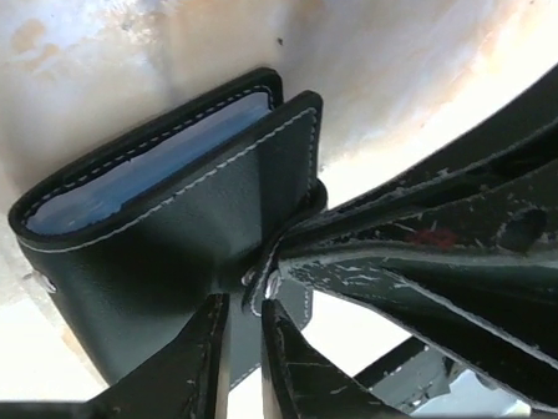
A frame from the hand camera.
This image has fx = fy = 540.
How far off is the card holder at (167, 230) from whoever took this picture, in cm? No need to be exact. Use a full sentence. The card holder at (167, 230) is at a depth of 13 centimeters.
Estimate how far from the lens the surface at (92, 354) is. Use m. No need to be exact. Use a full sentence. The depth of the surface at (92, 354) is 0.14 meters.
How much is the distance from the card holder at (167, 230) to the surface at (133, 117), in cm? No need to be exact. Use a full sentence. Going straight from the card holder at (167, 230) to the surface at (133, 117) covers 3 centimeters.
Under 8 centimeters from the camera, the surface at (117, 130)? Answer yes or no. No
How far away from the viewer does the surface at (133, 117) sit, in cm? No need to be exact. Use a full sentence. The surface at (133, 117) appears at a camera distance of 12 centimeters.
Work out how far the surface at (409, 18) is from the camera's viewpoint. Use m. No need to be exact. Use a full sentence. From the viewpoint of this photo, the surface at (409, 18) is 0.16 meters away.
